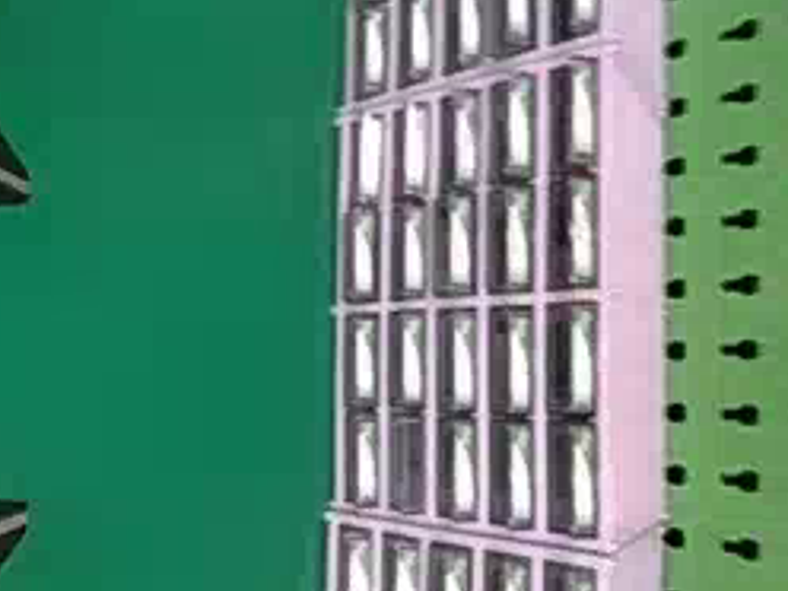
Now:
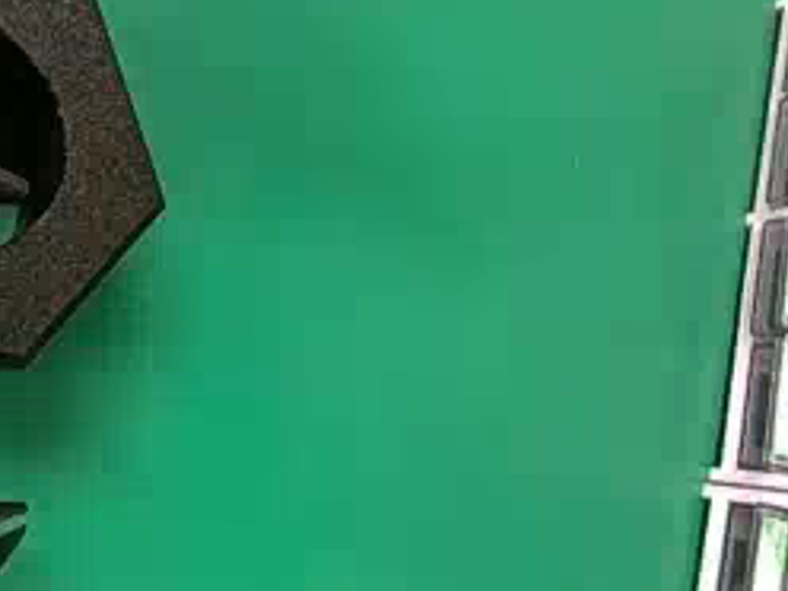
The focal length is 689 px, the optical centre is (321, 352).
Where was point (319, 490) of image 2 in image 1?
[63, 105]
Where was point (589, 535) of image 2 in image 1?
[259, 144]
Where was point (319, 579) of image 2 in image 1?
[76, 162]
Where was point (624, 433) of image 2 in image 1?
[273, 78]
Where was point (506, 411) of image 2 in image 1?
[185, 58]
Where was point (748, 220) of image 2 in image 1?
out of view
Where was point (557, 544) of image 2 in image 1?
[237, 149]
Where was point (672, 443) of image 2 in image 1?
[309, 87]
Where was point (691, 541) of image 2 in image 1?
[332, 153]
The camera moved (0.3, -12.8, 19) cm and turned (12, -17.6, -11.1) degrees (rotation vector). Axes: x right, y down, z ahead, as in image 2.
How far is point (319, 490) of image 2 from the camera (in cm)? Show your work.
Match in image 1: (63, 105)
Lens distortion: small
Without the rotation = (63, 105) rotated by (-12, 17.6, 11.1) degrees = (325, 247)
Shift in y = 247 − 490 = -243 px
Pixels from centre = 247 − 352 = -105 px
Depth = (focal length × move down − pixels from centre × move ahead) / shift = (689 × (-12.8) − (-105) × 19) / (-243) = (-8819.2 − (-1995)) / (-243) = -6824.2 / (-243) = 28.1 cm
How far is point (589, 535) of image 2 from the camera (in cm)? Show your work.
Match in image 1: (259, 144)
Lens distortion: small
Without the rotation = (259, 144) rotated by (-12, 17.6, 11.1) degrees = (498, 304)
Shift in y = 304 − 535 = -231 px
Pixels from centre = 304 − 352 = -48 px
Depth = (focal length × move down − pixels from centre × move ahead) / shift = (689 × (-12.8) − (-48) × 19) / (-231) = (-8819.2 − (-912)) / (-231) = -7907.2 / (-231) = 34.2 cm
